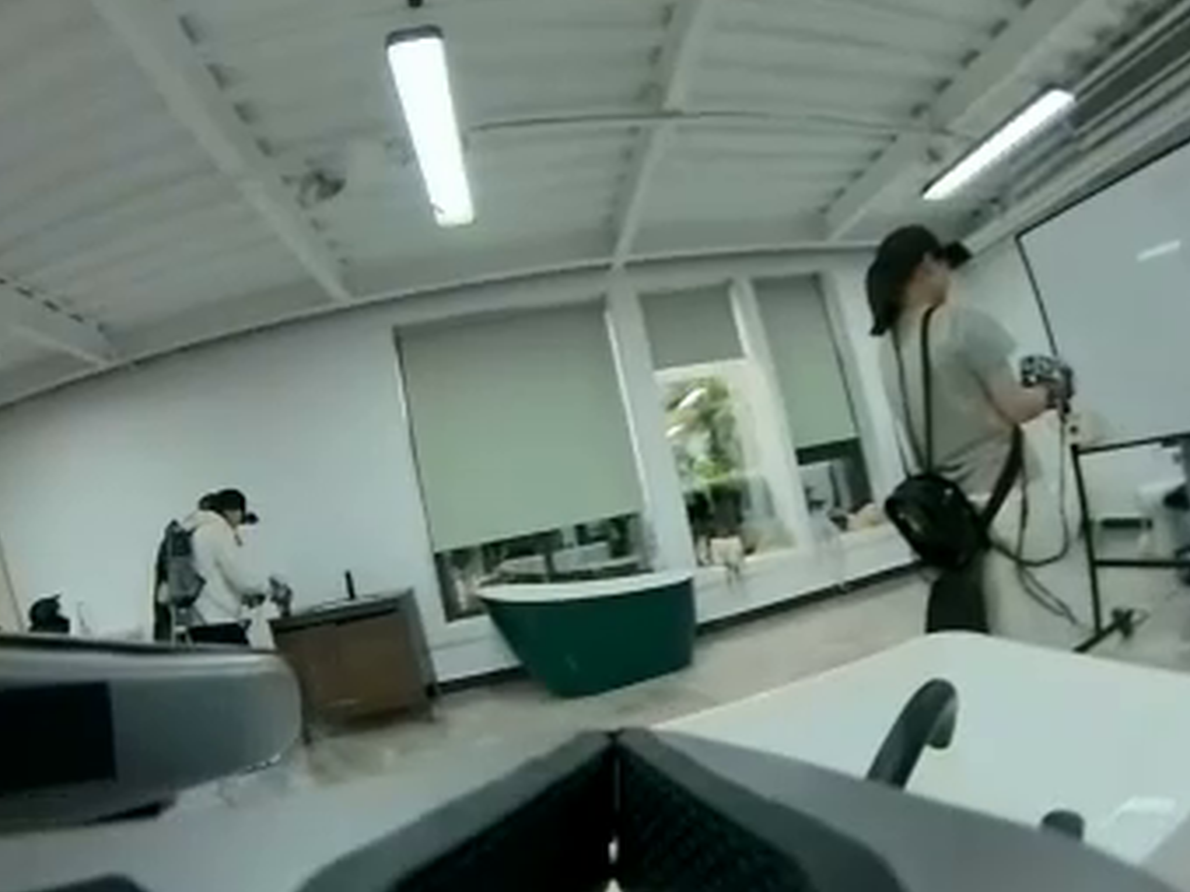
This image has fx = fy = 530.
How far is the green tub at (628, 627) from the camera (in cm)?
292.4
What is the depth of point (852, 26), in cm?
186.7
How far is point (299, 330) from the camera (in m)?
3.369
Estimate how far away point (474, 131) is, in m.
2.039
